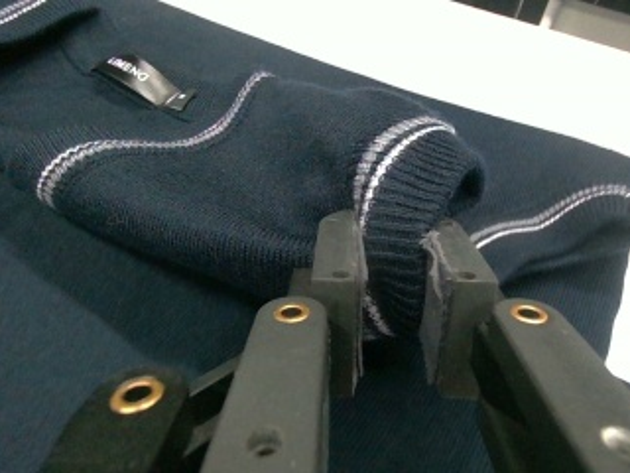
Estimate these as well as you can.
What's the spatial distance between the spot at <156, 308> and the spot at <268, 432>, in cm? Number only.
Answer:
13
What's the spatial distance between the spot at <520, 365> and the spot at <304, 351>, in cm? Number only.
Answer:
3
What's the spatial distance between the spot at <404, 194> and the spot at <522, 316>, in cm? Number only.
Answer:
4
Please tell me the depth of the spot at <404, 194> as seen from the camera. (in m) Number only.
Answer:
0.10
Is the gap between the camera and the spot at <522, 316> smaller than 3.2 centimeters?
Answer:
No.
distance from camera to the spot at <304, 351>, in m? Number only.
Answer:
0.06
